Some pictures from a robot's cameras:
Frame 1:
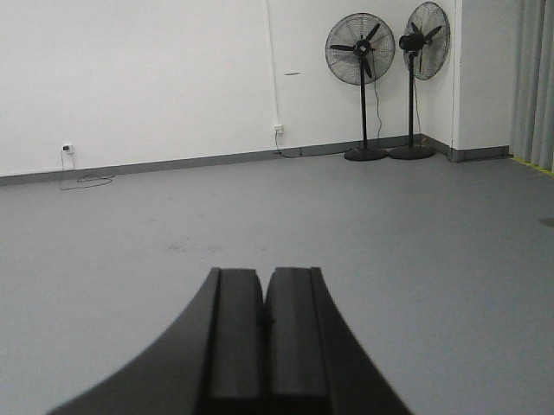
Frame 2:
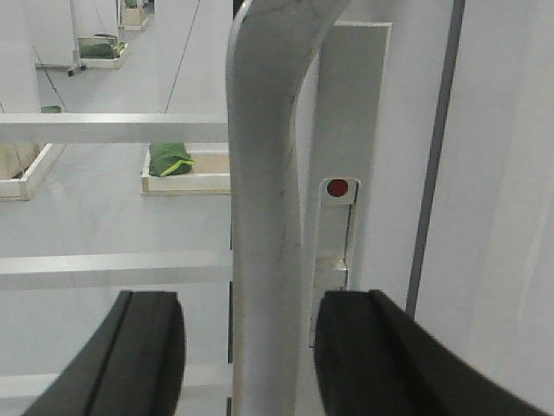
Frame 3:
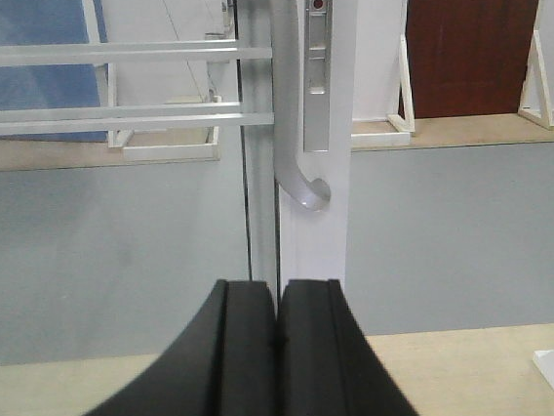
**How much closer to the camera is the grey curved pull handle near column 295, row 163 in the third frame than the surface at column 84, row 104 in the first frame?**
11.5ft.

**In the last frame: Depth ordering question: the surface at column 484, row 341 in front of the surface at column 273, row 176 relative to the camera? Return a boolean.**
False

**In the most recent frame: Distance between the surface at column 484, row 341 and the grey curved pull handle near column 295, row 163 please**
Around 3.4ft.

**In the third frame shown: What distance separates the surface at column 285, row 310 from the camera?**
Around 0.3ft.

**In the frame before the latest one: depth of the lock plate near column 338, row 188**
Around 0.8ft.

